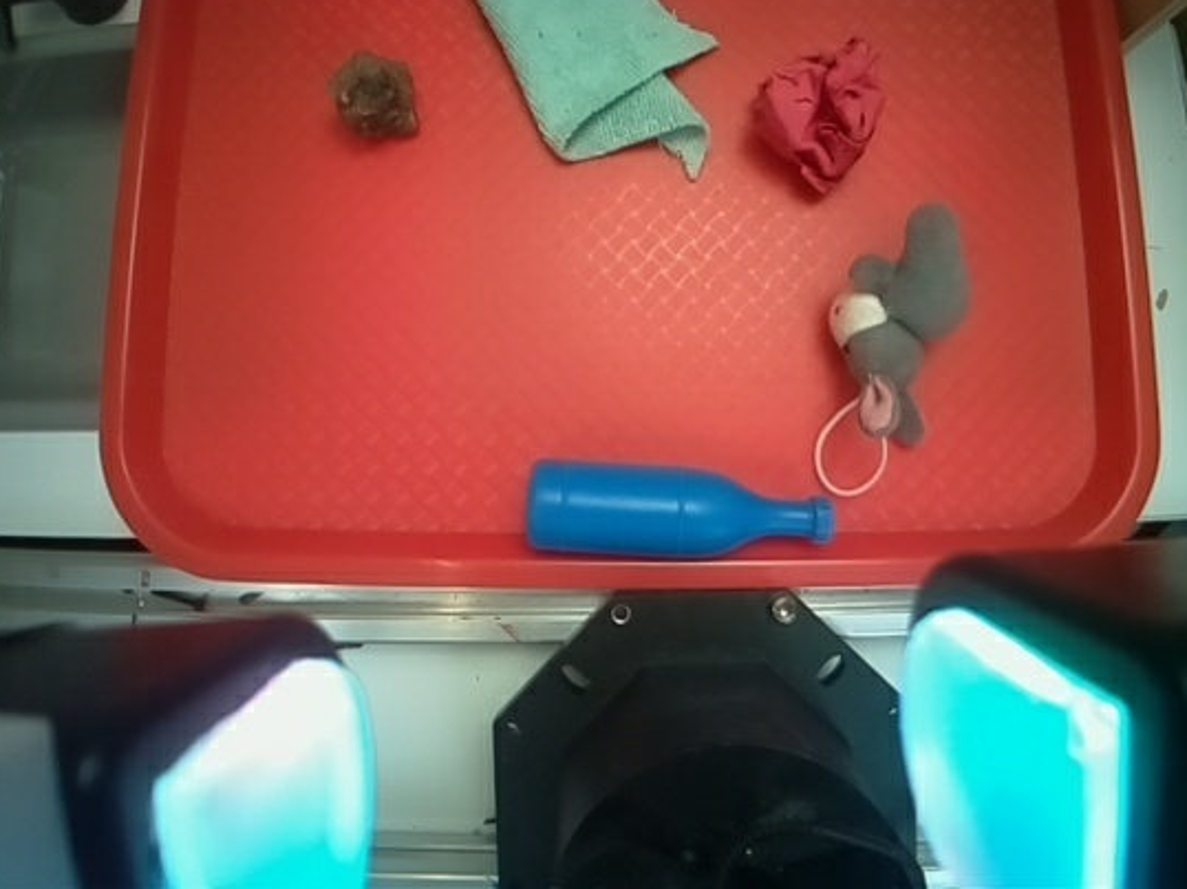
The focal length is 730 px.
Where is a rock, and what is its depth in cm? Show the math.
Position in the image: (373, 93)
Edge pixels: (370, 53), (378, 141)
Apparent size = √((378 − 370)² + (141 − 53)²) = 88 px
True size ≈ 3.4 cm
Distance from the camera = focal length × true size ÷ apparent size = 730 × 3.4 ÷ 88 = 28.2 cm
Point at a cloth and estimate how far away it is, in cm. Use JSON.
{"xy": [587, 47], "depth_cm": 28.4}
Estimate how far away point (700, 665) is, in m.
0.25
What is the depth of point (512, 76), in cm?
29.1
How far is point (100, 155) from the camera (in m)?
0.29
